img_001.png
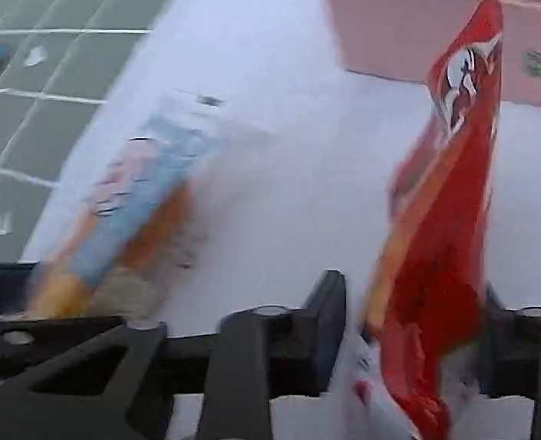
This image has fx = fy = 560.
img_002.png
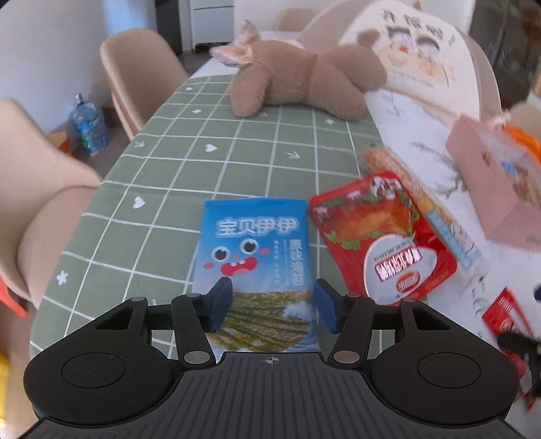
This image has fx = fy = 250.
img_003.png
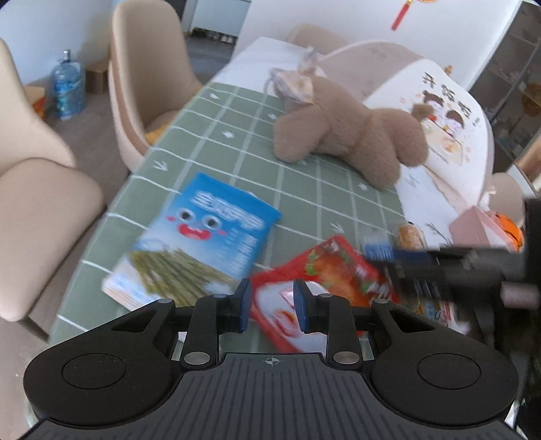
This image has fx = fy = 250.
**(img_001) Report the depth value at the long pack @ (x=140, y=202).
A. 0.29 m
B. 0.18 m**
B. 0.18 m

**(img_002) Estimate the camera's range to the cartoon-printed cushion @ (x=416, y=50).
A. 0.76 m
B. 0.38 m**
B. 0.38 m

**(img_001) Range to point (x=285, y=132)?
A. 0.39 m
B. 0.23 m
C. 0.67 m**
B. 0.23 m

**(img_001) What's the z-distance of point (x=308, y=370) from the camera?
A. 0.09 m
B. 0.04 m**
A. 0.09 m

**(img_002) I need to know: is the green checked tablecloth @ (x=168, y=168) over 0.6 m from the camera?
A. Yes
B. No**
B. No

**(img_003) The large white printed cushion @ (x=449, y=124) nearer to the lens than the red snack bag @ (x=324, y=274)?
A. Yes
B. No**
B. No

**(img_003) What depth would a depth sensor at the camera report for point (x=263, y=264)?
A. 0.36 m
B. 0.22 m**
B. 0.22 m

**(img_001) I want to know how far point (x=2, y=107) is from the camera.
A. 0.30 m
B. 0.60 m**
A. 0.30 m

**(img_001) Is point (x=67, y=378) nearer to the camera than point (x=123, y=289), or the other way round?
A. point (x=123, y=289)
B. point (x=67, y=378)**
B. point (x=67, y=378)

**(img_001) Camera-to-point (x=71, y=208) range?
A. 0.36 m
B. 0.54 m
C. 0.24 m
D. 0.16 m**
C. 0.24 m

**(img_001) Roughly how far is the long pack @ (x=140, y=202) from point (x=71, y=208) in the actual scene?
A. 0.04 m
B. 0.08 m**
B. 0.08 m

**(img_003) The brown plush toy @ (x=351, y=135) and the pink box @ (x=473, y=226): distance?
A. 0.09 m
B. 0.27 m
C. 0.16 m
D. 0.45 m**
B. 0.27 m

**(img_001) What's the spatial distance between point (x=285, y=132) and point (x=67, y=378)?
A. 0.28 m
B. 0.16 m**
B. 0.16 m

